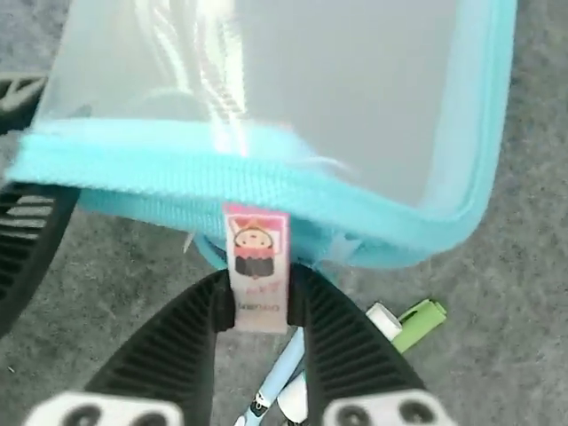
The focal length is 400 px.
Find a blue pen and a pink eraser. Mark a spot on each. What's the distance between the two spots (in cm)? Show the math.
Blue pen: pixel (281, 364), depth ≈ 22.6 cm
Pink eraser: pixel (257, 253), depth ≈ 11.6 cm
Offset in the image plane ≈ 7.4 cm
Depth offset = 22.6 − 11.6 = 11.0 cm
Straight-line distance = √(offset in the image plane² + depth offset²) = √(7.4² + 11.0²) = 13.3 cm
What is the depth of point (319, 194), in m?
0.10
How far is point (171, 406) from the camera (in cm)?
7.4
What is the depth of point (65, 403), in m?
0.07
